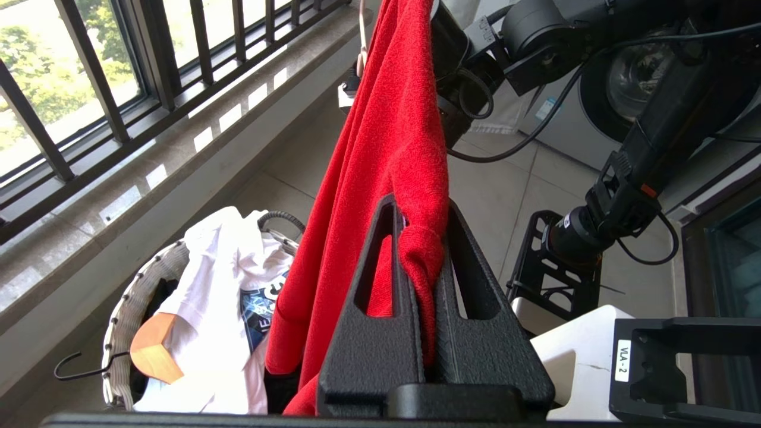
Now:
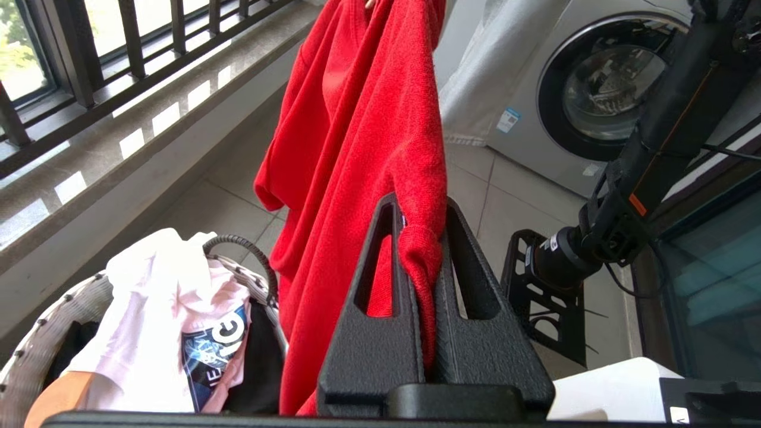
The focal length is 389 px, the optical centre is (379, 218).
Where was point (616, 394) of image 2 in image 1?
[586, 337]
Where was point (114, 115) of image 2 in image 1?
[189, 116]
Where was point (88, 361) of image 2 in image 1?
[172, 306]
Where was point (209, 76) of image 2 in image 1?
[266, 80]
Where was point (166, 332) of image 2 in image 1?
[228, 288]
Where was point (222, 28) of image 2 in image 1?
[277, 37]
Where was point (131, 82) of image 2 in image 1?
[202, 88]
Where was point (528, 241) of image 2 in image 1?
[547, 220]
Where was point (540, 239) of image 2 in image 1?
[557, 218]
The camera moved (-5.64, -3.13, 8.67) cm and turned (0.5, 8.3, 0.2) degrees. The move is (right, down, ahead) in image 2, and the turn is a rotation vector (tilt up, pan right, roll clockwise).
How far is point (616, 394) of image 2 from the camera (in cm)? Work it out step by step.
Same point in image 1: (586, 337)
Lens distortion: small
Corrected for the turn = (586, 337) rotated by (-0.5, -8.3, -0.2) degrees = (519, 333)
Shift in x = 519 − 616 = -97 px
Pixels from centre = 519 − 379 = 140 px
Depth = (focal length × move right − pixels from centre × move ahead) ÷ shift = (389 × (-5.64) − 140 × 8.67) ÷ (-97) = (-2193.96 − 1213.8) ÷ (-97) = -3407.76 ÷ (-97) = 35.1 cm
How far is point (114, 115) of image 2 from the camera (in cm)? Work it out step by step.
Same point in image 1: (189, 116)
Lens distortion: small
Corrected for the turn = (189, 116) rotated by (-0.5, -8.3, -0.2) degrees = (113, 112)
Shift in y = 112 − 115 = -3 px, too small to triangulate
Estimated depth ≈ 81.5 cm
